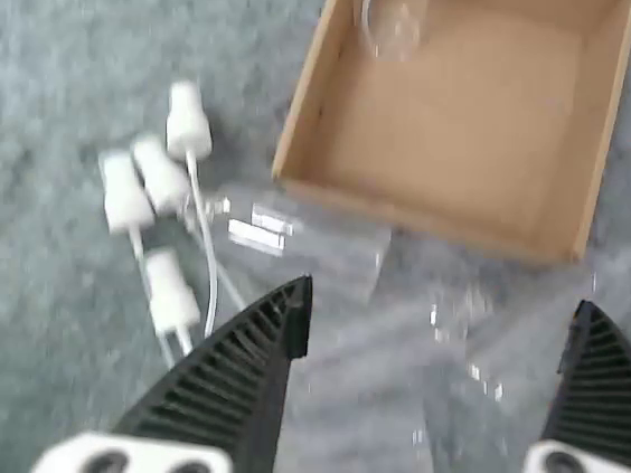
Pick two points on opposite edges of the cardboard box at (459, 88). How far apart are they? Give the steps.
Actual size ~ 15.9 cm
Edge pixels: (310, 48), (611, 130)
Size in pixels = sqrt((611 - 310)**2 + (130 - 48)**2) = 312 px
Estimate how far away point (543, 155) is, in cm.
30.0
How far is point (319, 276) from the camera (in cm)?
28.9
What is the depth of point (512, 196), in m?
0.29
